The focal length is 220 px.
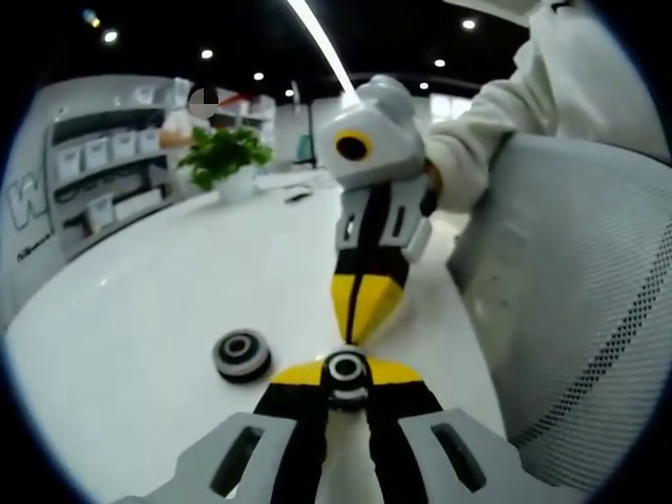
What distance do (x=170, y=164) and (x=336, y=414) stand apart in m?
2.398

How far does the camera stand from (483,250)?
0.750 feet

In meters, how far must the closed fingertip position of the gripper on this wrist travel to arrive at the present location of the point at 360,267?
0.067

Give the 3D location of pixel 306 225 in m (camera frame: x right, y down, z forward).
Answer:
(-0.068, -0.062, 0.427)

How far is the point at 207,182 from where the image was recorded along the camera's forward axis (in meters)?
0.644

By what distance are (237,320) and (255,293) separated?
0.045 metres

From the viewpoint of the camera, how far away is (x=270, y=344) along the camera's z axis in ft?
0.524

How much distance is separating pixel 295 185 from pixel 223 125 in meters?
3.119

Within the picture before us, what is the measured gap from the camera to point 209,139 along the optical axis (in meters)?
0.620

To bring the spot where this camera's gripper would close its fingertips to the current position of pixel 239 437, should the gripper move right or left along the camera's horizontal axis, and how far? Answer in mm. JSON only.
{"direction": "left", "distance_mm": 34}

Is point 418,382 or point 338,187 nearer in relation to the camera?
point 418,382

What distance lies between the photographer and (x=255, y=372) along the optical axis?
0.122 meters

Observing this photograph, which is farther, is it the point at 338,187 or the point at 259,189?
the point at 259,189

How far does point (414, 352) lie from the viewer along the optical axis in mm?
148

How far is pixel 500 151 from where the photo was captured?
20.7 cm

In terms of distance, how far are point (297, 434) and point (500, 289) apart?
0.742ft

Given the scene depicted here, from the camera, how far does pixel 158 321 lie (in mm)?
173

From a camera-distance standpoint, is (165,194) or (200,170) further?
(165,194)

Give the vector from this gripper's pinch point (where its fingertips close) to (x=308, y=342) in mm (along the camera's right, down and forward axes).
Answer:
(-29, 8, 47)

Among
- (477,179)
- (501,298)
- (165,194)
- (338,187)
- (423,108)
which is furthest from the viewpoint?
(423,108)

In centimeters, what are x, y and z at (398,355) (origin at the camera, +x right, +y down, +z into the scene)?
(4.1, 7.1, 14.7)

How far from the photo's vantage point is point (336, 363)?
0.122 m

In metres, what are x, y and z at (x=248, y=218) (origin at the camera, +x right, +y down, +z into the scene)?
(-0.227, -0.094, 0.507)

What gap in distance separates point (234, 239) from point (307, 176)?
99.9 cm

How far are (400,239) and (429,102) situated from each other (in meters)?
5.537

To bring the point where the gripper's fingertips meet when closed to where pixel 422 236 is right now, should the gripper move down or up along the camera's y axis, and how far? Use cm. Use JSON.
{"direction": "up", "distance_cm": 7.2}

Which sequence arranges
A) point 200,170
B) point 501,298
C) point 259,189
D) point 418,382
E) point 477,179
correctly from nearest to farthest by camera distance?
1. point 418,382
2. point 501,298
3. point 477,179
4. point 200,170
5. point 259,189
